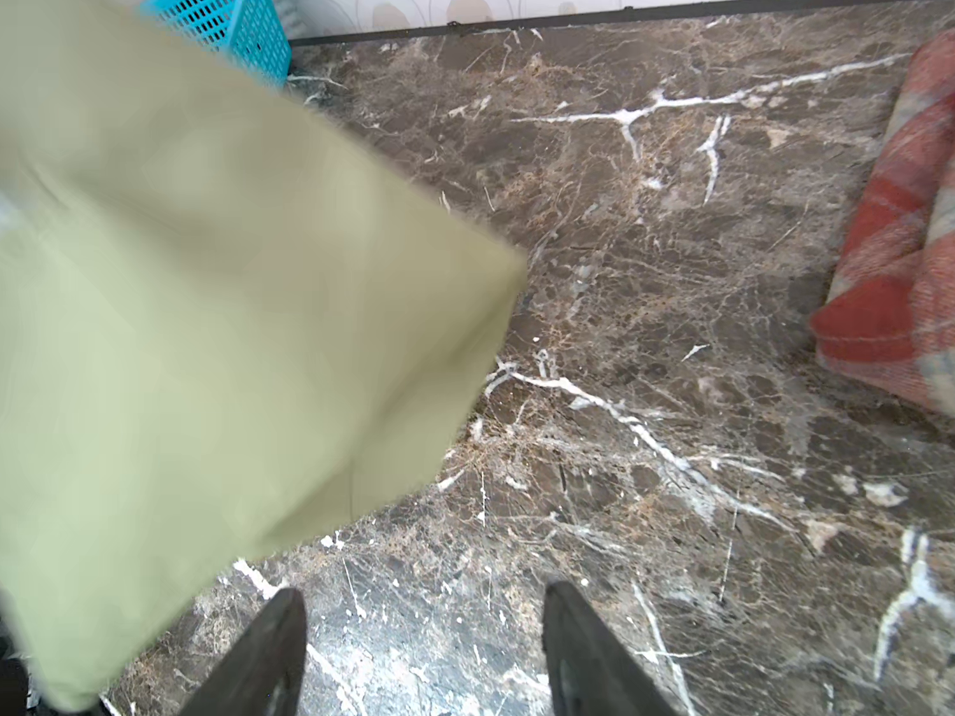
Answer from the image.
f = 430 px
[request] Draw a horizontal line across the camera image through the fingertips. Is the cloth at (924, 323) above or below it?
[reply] above
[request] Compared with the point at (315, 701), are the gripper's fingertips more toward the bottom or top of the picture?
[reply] top
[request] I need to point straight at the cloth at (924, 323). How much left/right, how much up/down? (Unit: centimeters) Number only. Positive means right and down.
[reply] (23.5, -1.4)
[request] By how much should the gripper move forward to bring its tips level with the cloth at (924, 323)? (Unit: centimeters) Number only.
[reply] 12.2
